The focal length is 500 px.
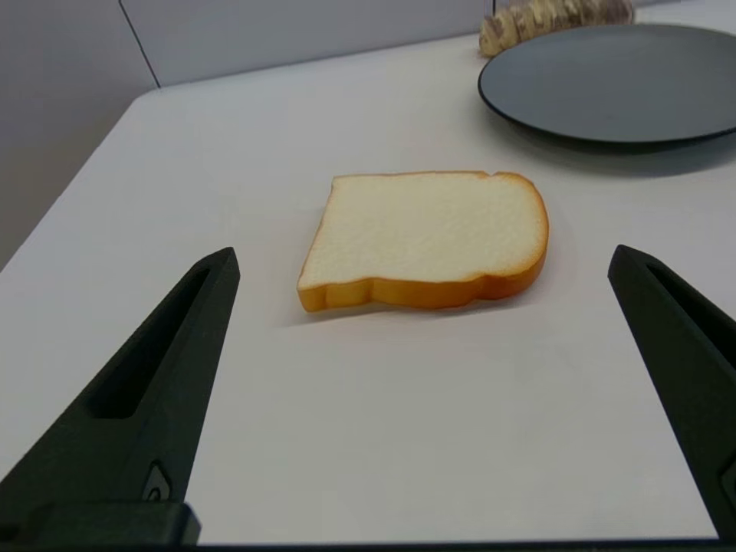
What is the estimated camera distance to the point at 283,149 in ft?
1.432

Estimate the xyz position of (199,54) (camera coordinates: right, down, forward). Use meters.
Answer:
(-0.194, -0.257, 0.586)

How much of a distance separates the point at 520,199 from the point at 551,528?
181 mm

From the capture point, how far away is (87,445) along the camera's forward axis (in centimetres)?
6.9

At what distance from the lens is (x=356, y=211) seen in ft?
1.019

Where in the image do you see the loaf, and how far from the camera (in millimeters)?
[555, 22], 478 millimeters

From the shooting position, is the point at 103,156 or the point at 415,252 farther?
the point at 103,156

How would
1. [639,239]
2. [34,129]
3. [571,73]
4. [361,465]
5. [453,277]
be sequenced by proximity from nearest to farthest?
1. [361,465]
2. [453,277]
3. [639,239]
4. [571,73]
5. [34,129]

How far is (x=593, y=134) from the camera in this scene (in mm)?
354

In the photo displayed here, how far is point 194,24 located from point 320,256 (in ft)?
1.389

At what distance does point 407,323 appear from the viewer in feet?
0.865

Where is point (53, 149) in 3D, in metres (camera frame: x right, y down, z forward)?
(-0.403, -0.162, 0.654)

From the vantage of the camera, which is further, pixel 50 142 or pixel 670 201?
pixel 50 142

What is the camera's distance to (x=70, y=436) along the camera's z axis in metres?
0.070

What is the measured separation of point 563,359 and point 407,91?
33.8 centimetres

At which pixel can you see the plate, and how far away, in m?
(636,83), 0.396 m

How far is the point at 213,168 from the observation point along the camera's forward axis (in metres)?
0.435

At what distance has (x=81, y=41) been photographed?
0.566 m

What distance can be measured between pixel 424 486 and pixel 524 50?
409 millimetres
